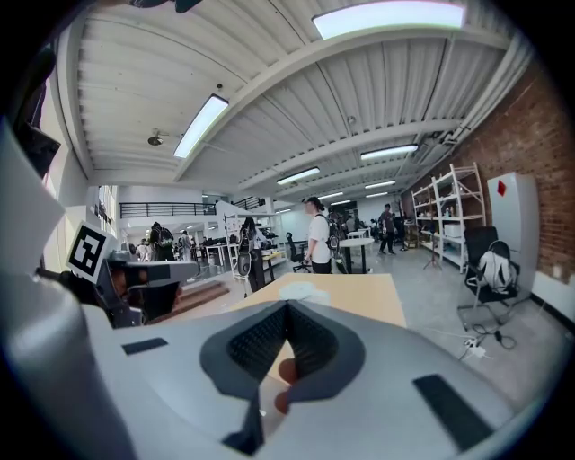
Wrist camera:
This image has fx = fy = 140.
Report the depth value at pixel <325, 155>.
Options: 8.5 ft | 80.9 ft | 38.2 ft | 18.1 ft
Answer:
8.5 ft
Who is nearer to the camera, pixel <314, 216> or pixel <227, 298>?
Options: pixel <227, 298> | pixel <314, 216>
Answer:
pixel <314, 216>
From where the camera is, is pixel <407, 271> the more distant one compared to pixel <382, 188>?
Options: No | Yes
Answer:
No
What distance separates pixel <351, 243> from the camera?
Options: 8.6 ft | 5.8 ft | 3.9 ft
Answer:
8.6 ft
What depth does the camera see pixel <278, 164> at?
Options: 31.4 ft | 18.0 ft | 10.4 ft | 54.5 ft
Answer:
10.4 ft
